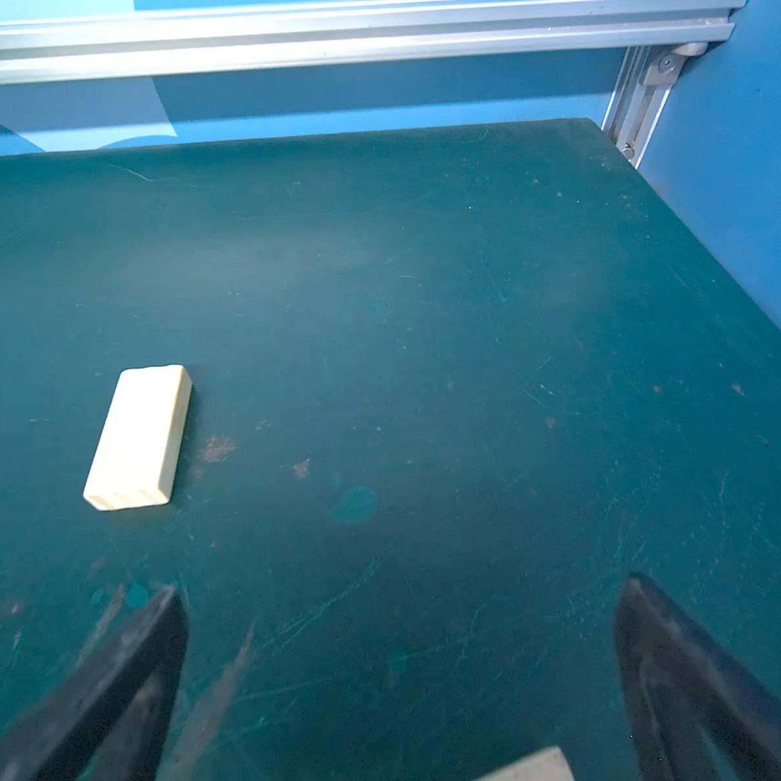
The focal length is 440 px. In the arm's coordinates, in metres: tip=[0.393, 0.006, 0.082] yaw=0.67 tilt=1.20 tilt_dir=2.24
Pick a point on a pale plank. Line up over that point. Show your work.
Pale plank: at (139, 440)
Where the gripper would land: (378, 668)
Error right in the picture: about -0.100 m
Error up in the picture: about 0.075 m
Picture right, in the arm's axes = (cos(yaw), sin(yaw)) = (cos(0.67), sin(0.67)) = (0.784, 0.621)
Picture up, in the arm's axes = (-sin(yaw), cos(yaw)) = (-0.621, 0.784)
Move = error right * picture right + error up * picture up = -0.100 * (0.784, 0.621) + 0.075 * (-0.621, 0.784) = (-0.125, -0.003) m
Goal = tip + move = (0.393, 0.006) + (-0.125, -0.003) = (0.268, 0.003) m
Length of the move = sqrt((-0.125)^2 + (-0.003)^2) = 0.125 m
Already lined up (within 0.02 m)? 0.125 >= 0.02, so no
